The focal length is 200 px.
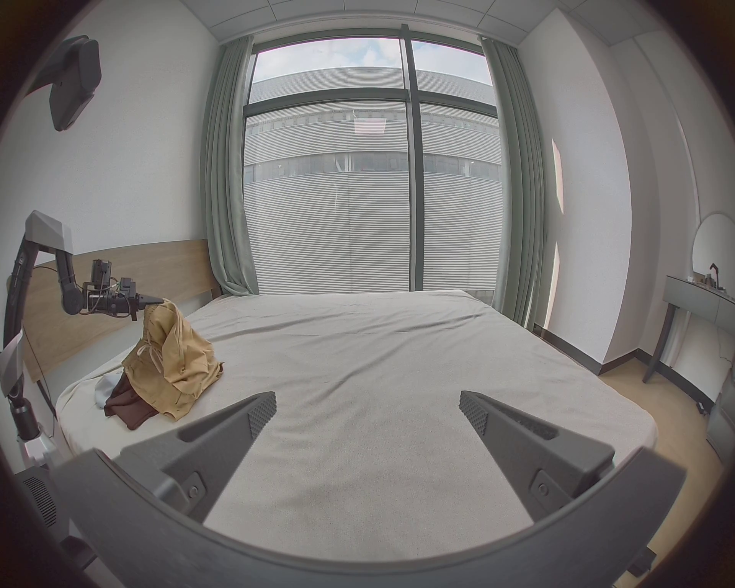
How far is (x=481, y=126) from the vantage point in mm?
1230

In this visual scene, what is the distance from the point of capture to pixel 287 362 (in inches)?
24.57

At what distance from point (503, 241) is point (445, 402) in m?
1.451

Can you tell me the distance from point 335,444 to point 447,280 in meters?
1.417

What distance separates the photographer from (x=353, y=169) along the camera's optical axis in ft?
4.600

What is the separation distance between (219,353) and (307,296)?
2.700ft

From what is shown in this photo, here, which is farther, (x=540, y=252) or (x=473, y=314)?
(x=540, y=252)

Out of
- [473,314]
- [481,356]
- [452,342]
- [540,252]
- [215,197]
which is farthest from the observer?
[540,252]

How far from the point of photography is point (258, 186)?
1388 mm

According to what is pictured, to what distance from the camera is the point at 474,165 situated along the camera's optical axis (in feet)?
4.262

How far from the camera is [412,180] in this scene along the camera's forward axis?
1.359 meters

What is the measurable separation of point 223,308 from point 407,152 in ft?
5.877

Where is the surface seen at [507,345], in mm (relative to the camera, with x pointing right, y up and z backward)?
(560, -202, -677)

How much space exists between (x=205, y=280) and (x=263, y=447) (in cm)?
143.6

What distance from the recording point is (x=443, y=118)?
1228mm

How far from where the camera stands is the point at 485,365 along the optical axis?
0.564m

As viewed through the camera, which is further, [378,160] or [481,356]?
[378,160]

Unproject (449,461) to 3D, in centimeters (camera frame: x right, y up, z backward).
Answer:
(15.3, -31.0, -28.3)

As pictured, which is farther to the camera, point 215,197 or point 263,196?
point 263,196

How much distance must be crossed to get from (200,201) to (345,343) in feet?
5.222

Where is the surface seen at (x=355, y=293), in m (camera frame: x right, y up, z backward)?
(-0.098, 0.009, -1.624)

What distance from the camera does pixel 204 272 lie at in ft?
4.073

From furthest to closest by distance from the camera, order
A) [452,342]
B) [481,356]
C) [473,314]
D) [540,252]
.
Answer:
[540,252], [473,314], [452,342], [481,356]
